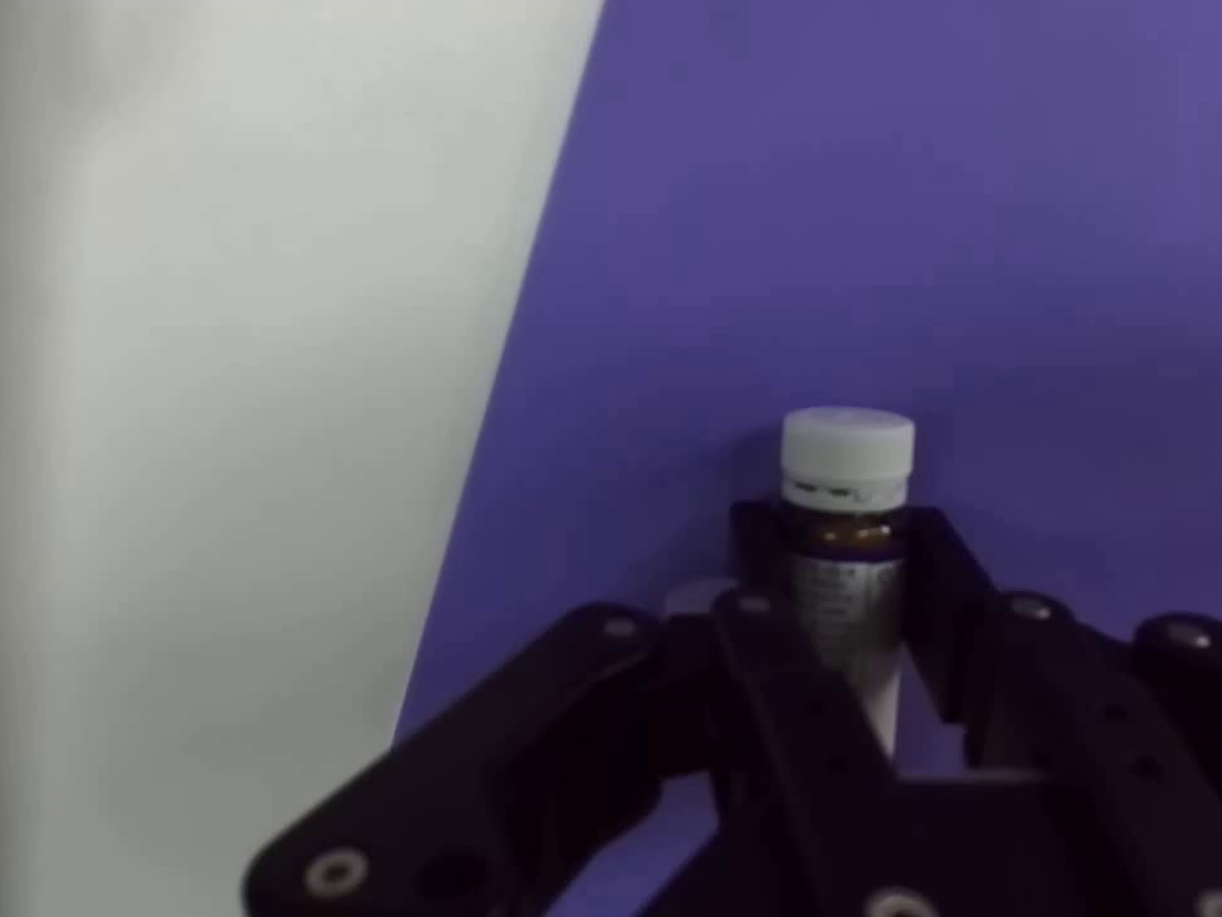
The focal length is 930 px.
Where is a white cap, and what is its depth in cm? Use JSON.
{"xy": [849, 446], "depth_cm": 15.5}
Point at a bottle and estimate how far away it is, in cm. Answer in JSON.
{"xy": [852, 591], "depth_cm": 15.6}
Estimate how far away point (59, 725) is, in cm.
20.4
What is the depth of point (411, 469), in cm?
18.5
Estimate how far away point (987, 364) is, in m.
0.17
